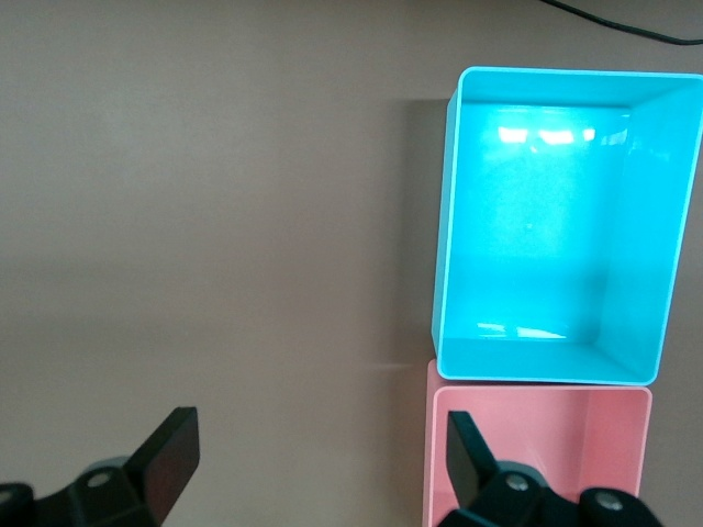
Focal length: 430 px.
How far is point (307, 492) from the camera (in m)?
0.60
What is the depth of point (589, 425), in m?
0.57
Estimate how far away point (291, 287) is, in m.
0.55
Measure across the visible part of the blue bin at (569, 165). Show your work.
Physical span ≈ 31.5 cm
Edge pixels: (555, 381), (577, 71)
Span in the image = √((577 − 555)² + (381 − 71)²) = 311 px
